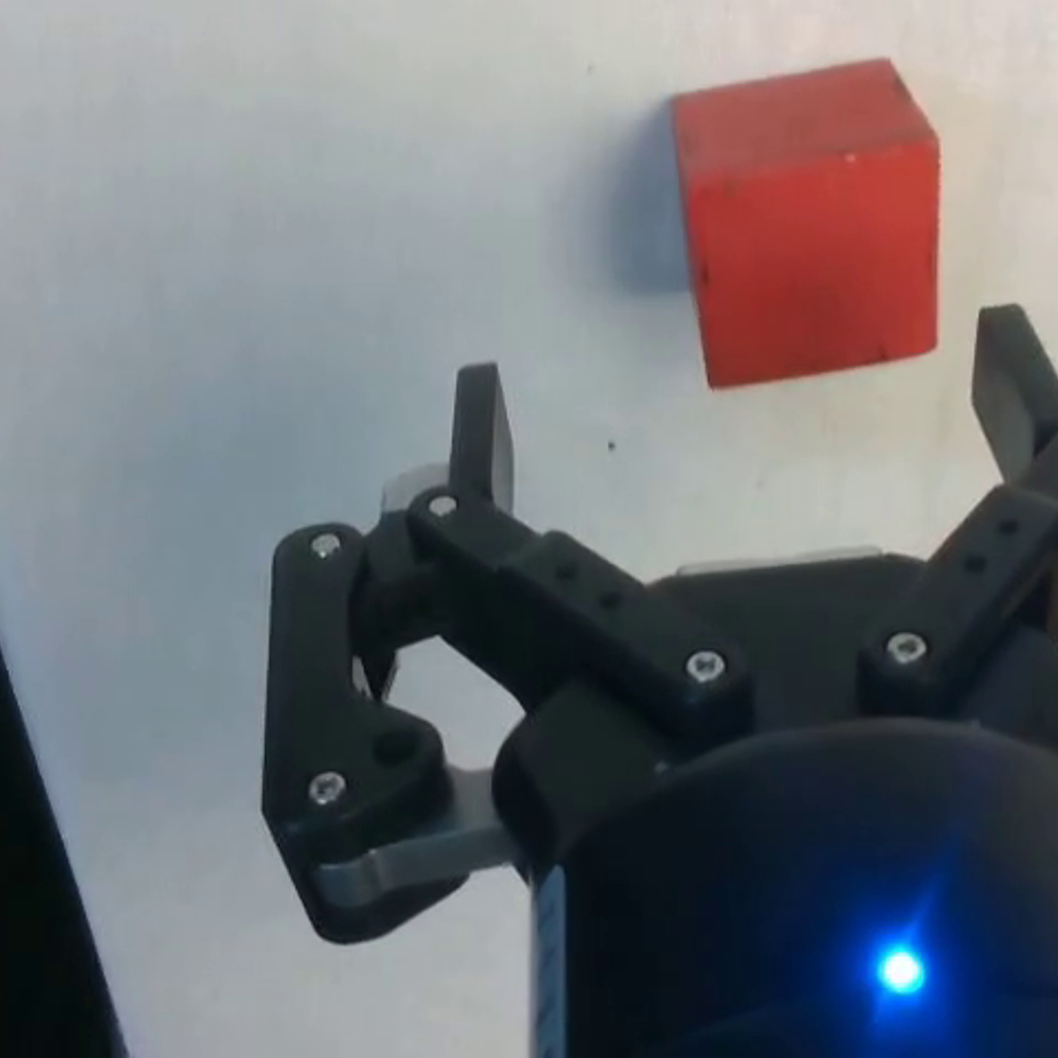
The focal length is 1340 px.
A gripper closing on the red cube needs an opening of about 5.0 cm.
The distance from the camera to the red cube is 26.9 cm.
